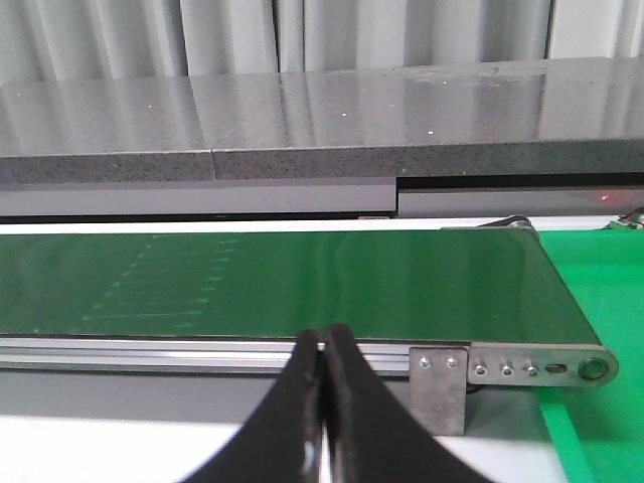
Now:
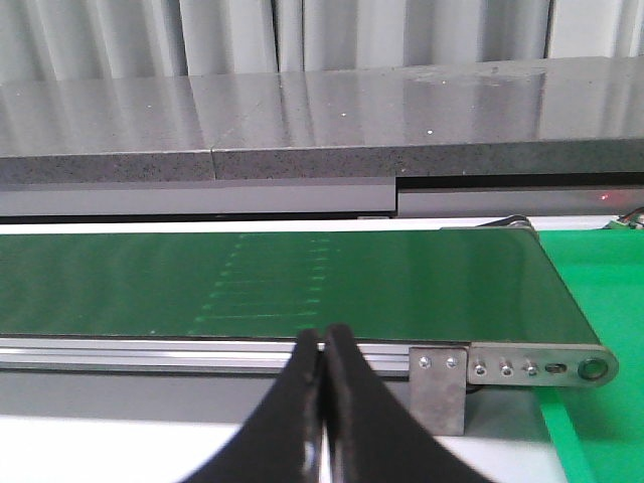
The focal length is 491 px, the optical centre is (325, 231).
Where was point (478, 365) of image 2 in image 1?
[478, 365]
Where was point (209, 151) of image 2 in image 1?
[210, 151]
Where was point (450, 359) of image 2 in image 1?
[450, 359]
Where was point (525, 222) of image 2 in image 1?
[526, 223]
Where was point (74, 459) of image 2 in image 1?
[74, 459]
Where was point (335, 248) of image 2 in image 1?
[335, 247]
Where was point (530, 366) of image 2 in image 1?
[531, 366]
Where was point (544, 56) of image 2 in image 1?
[545, 57]
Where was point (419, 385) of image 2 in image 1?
[419, 385]
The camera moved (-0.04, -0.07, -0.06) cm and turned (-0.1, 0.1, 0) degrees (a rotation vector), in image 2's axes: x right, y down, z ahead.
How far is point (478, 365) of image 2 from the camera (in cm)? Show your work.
Same point in image 1: (478, 365)
Lens distortion: small
With the camera's turn undone = (478, 365) rotated by (0.1, -0.1, 0) degrees = (477, 364)
Shift in x = 477 - 478 = -1 px, too small to triangulate
Depth ≈ 29.4 cm
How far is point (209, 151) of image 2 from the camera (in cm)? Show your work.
Same point in image 1: (210, 151)
Lens distortion: small
With the camera's turn undone = (210, 151) rotated by (0.1, -0.1, 0) degrees = (209, 150)
Shift in y = 150 - 151 = -1 px, too small to triangulate
Depth ≈ 60.6 cm
